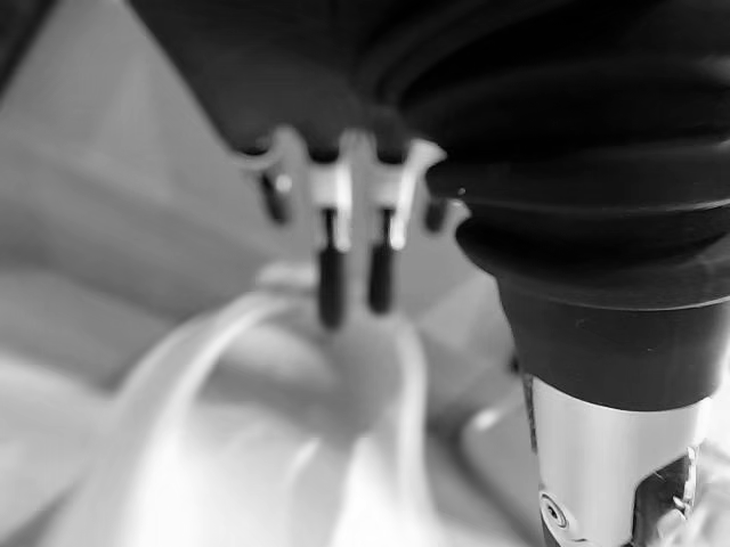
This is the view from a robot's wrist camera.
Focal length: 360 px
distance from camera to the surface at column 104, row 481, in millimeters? 176
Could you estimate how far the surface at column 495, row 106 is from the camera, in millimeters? 60
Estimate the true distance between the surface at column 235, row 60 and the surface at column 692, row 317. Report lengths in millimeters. 110
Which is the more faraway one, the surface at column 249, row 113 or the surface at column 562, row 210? surface at column 249, row 113
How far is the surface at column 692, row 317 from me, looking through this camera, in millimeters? 74
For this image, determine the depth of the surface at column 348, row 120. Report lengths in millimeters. 91
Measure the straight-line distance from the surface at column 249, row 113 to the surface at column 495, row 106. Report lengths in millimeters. 63
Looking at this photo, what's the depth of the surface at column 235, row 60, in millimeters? 75
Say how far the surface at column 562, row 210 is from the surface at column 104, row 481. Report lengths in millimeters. 228
